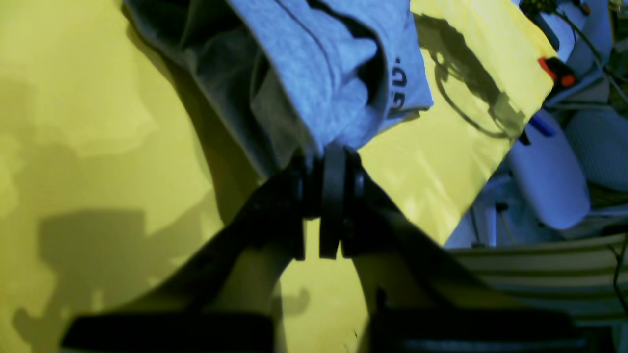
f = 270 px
For my depth test, please say which of point 212,120 and point 580,168 is the farther object. -> Point 580,168, it's more distant.
Quick one: point 428,154 or point 68,56, which is farther out from the camera? -> The more distant is point 428,154.
What is the distance between the camera and point 218,219? -> Point 218,219 sits about 17.0 centimeters away.
Tell me the distance between the camera and point 491,273. -> Point 491,273 sits about 30.7 centimeters away.
What's the camera depth reading for point 185,86? -> Roughly 18.5 centimeters from the viewpoint.
Kindly provide the distance between point 68,56 and point 185,86. -> That's roughly 6.5 centimeters.
